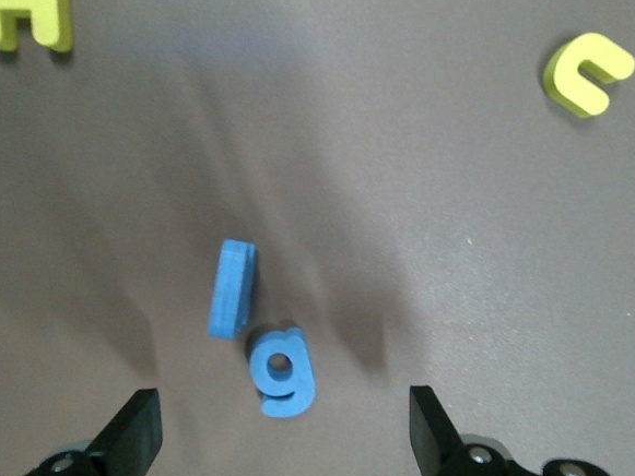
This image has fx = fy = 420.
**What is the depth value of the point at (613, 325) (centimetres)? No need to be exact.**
Estimated at 17 cm.

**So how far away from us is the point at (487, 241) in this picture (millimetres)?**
It's about 163 mm away.

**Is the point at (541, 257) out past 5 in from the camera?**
yes

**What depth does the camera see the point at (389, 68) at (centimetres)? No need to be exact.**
The camera is 15 cm from the point at (389, 68).

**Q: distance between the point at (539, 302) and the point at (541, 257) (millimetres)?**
Looks like 18 mm.

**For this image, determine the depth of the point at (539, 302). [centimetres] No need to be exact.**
17 cm from the camera.

